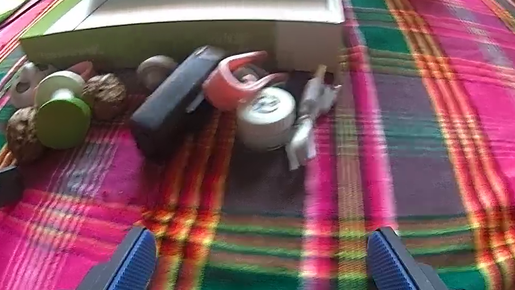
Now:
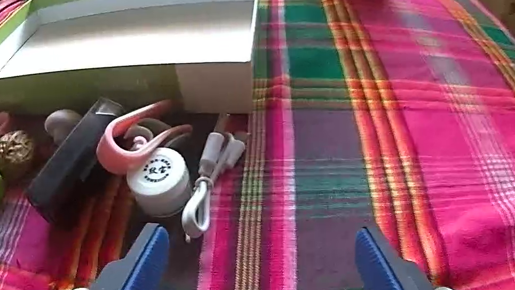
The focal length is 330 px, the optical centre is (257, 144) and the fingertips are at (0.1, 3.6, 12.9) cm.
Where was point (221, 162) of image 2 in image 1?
[319, 106]
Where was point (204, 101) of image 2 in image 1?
[297, 57]
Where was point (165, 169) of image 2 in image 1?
[275, 103]
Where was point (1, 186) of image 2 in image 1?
[87, 123]
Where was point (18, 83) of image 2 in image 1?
[105, 34]
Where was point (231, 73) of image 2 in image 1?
[325, 33]
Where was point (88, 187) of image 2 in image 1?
[192, 121]
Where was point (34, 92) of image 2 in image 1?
[120, 45]
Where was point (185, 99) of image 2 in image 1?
[279, 54]
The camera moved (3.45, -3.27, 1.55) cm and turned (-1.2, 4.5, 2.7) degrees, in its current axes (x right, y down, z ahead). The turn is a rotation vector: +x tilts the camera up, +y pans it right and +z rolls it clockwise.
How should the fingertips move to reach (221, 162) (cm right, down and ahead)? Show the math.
In image 1: (319, 106)
Lens distortion: small
With the camera's turn undone = (319, 106) rotated by (1.2, -4.5, -2.7) degrees = (291, 97)
Disparity in x = 291 − 221 = 70 px
Pixels from centre = 291 − 257 = 34 px
Depth = (focal length × move right − pixels from centre × move ahead) / disparity = (330 × 3.45 − 34 × 1.55) / 70 = (1138.5 − 52.7) / 70 = 1085.8 / 70 = 15.5 cm
Right of the camera = (x − centre x) × depth / focal length = (221 − 257) × 15.5 / 330 = -1.7 cm
Down from the camera = (y − centre y) × depth / focal length = (162 − 144) × 15.5 / 330 = 0.8 cm
From the fingertips = (right, down, depth) − fingertips = (-1.7, 0.8, 15.5) − (0.1, 3.6, 12.9) = (-1.8, -2.8, 2.6) cm
Would closing now pinch that exact spot? no
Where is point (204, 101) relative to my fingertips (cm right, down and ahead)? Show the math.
In image 1: (297, 57)
Lens distortion: small
With the camera's turn undone = (297, 57) rotated by (1.2, -4.5, -2.7) degrees = (267, 49)
Disparity in x = 267 − 204 = 63 px
Pixels from centre = 267 − 257 = 10 px
Depth = (focal length × move right − pixels from centre × move ahead) / disparity = (330 × 3.45 − 10 × 1.55) / 63 = (1138.5 − 15.5) / 63 = 1123 / 63 = 17.8 cm
Right of the camera = (x − centre x) × depth / focal length = (204 − 257) × 17.8 / 330 = -2.9 cm
Down from the camera = (y − centre y) × depth / focal length = (101 − 144) × 17.8 / 330 = -2.3 cm
From the fingertips = (right, down, depth) − fingertips = (-2.9, -2.3, 17.8) − (0.1, 3.6, 12.9) = (-3.0, -5.9, 4.9) cm
Would closing now pinch that exact spot? no
